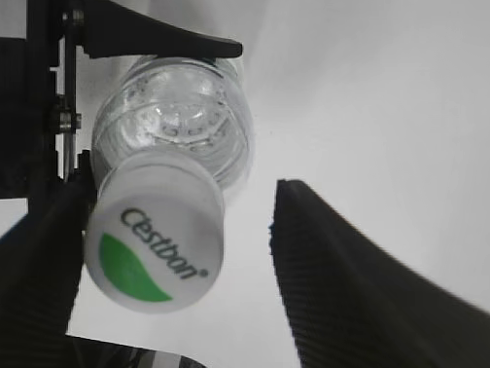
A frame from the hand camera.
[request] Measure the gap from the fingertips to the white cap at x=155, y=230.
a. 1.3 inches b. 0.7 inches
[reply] b
